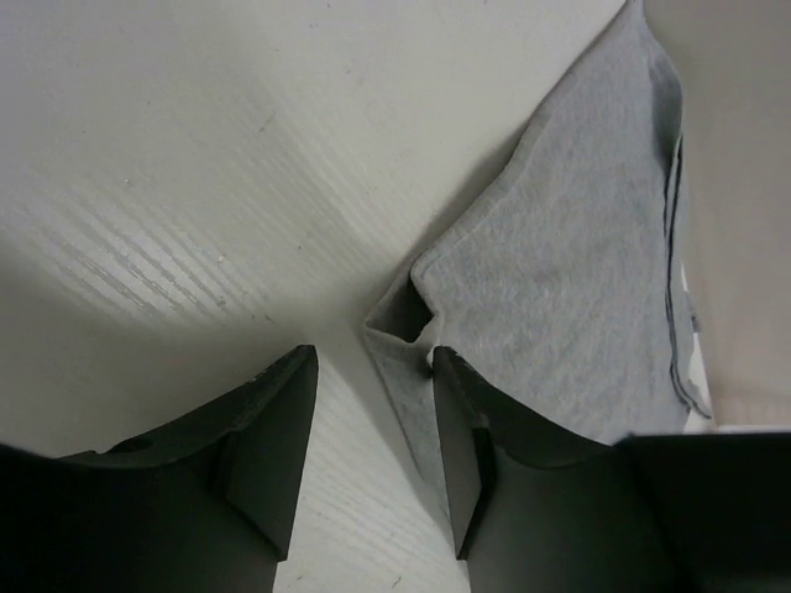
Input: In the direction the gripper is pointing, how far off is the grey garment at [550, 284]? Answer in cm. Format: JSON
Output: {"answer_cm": 9.7}
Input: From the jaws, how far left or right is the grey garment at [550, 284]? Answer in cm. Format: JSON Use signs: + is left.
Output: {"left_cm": -9.7}
